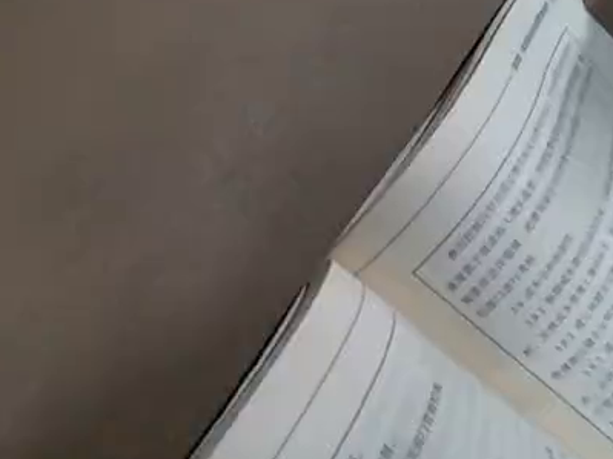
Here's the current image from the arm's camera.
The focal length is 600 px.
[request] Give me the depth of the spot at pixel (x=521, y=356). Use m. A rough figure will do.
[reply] 0.18
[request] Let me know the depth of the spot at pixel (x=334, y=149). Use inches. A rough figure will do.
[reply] 8
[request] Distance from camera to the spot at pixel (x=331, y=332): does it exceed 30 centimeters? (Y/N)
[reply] N
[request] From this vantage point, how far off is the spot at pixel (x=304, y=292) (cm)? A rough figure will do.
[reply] 18
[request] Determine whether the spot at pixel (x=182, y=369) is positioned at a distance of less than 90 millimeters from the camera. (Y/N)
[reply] N
